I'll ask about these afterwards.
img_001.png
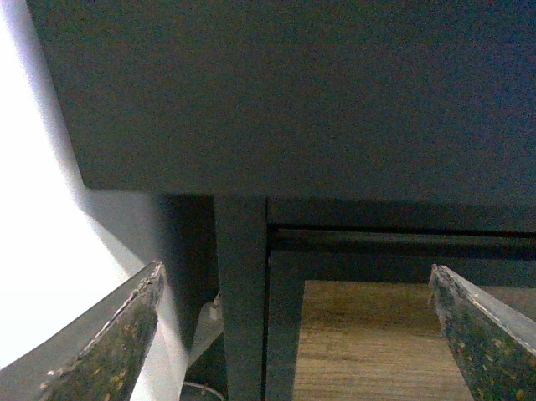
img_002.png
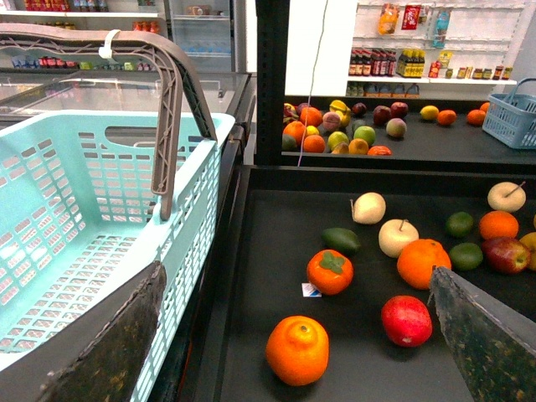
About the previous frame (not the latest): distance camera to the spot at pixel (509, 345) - 2.8in
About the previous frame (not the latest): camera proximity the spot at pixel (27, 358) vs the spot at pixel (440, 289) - the spot at pixel (27, 358)
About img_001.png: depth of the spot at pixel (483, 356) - 3.1in
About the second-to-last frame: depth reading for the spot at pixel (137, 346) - 3.3in
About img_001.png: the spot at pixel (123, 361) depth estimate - 3.1in
